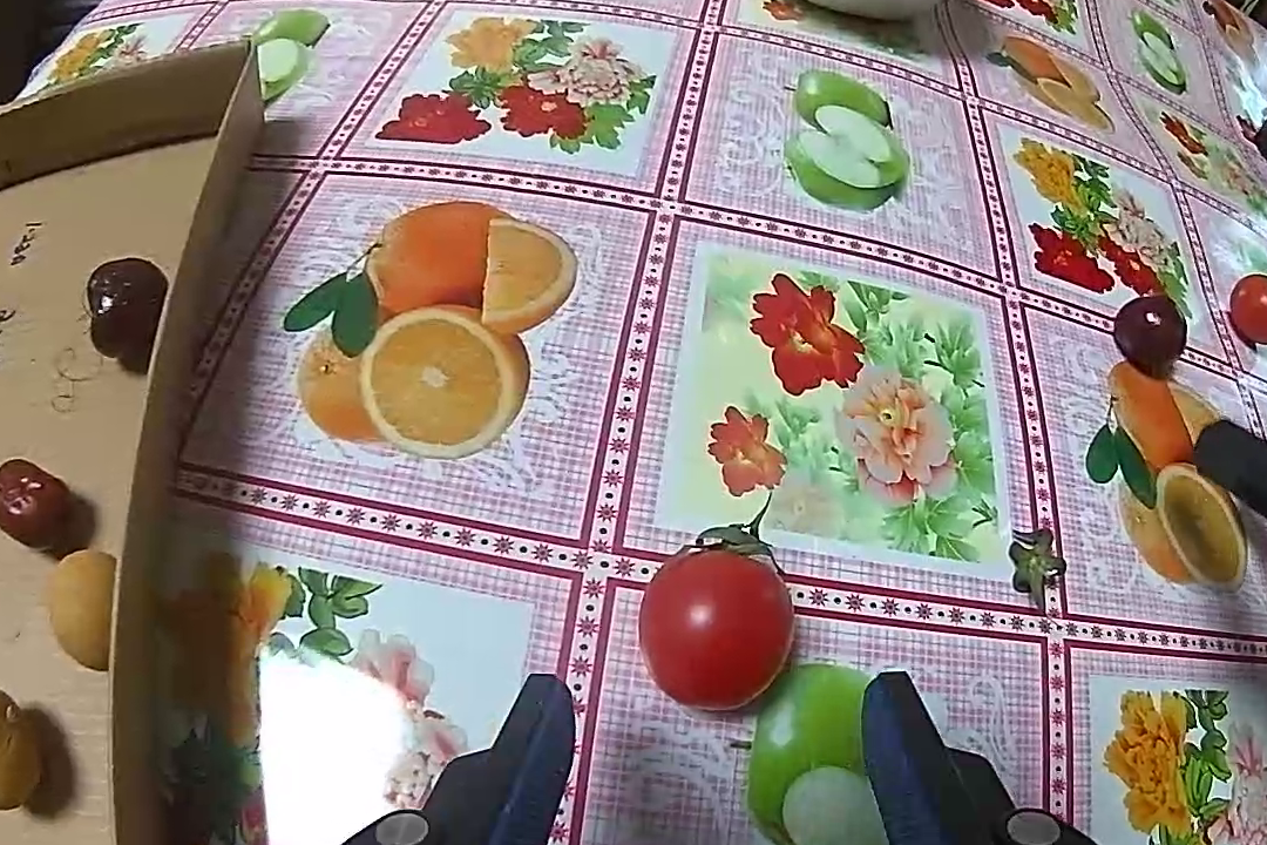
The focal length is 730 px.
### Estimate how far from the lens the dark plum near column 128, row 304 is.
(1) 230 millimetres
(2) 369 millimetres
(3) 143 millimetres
(3) 143 millimetres

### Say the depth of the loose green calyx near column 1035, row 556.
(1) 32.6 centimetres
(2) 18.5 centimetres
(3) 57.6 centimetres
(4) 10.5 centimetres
(2) 18.5 centimetres

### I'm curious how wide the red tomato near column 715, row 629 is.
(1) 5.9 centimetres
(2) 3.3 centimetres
(2) 3.3 centimetres

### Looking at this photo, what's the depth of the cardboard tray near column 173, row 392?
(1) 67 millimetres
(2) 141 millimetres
(2) 141 millimetres

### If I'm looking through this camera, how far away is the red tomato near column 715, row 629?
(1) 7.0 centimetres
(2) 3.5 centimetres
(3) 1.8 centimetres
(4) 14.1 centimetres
(4) 14.1 centimetres

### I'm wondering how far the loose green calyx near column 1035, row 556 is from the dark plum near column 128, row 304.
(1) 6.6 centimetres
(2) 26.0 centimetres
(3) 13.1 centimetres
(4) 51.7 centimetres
(2) 26.0 centimetres

